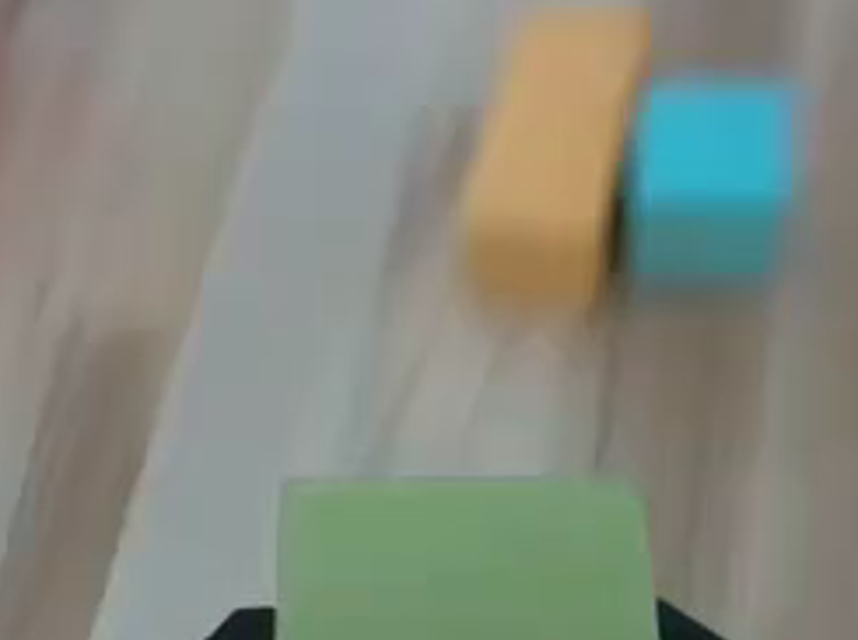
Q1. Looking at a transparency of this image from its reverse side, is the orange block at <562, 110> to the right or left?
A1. Left

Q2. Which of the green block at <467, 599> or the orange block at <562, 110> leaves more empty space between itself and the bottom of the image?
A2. The orange block

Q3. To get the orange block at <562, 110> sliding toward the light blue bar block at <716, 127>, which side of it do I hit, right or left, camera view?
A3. Left

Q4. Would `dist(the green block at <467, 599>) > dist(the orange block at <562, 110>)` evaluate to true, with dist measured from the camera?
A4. No

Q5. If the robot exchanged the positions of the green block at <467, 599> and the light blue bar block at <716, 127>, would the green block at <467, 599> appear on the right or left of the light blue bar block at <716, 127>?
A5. Right

